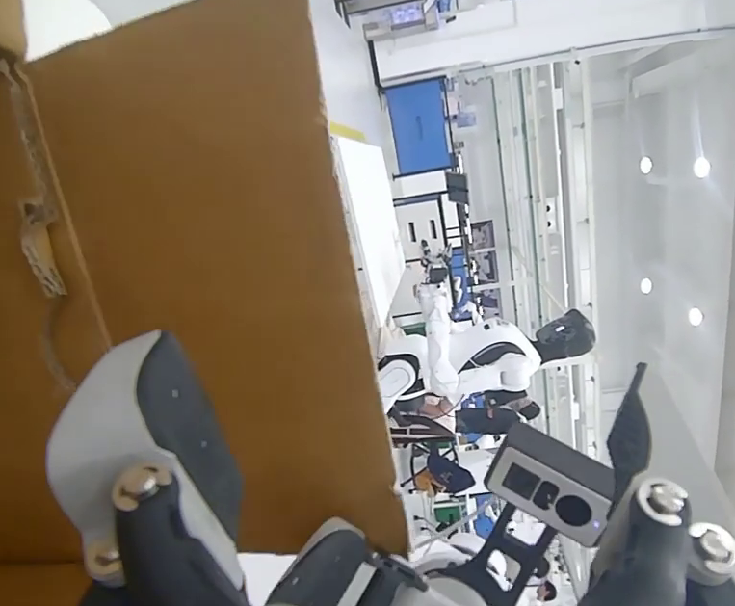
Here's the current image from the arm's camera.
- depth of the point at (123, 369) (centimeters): 10
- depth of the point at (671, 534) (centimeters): 7
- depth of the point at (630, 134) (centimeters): 545
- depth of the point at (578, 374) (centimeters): 615
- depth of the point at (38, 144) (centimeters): 19
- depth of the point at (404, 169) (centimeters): 633
